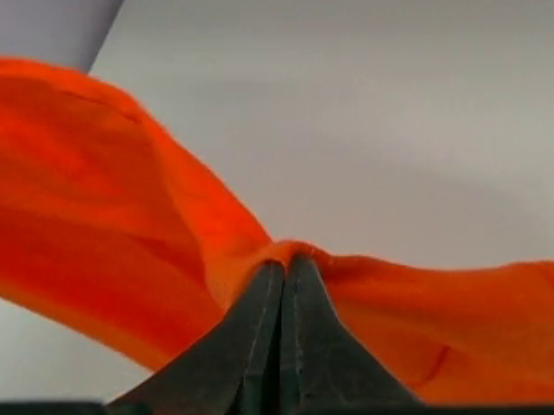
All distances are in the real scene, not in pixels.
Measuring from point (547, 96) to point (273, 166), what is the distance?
0.919 feet

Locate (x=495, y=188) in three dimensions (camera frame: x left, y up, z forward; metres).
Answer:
(-0.194, 0.017, 0.623)

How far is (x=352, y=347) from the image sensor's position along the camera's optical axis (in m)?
0.10

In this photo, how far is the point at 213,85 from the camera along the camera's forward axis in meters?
0.84

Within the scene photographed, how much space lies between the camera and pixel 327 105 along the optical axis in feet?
2.46

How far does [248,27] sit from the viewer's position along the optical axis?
85.3cm

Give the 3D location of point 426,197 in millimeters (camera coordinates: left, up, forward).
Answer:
(-138, 9, 650)

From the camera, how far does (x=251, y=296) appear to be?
0.403 ft

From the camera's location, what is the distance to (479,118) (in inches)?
25.99

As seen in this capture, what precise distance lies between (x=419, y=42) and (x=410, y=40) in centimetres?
1.1

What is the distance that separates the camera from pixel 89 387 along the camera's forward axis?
73.5 centimetres

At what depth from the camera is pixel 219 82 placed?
32.86 inches

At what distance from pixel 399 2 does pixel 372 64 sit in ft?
0.26

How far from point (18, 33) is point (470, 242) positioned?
0.60m

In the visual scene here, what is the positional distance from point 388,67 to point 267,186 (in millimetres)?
176

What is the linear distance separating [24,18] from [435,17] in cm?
50.2

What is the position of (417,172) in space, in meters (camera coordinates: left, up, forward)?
(-0.133, 0.033, 0.665)

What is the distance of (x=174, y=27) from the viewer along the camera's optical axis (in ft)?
3.00
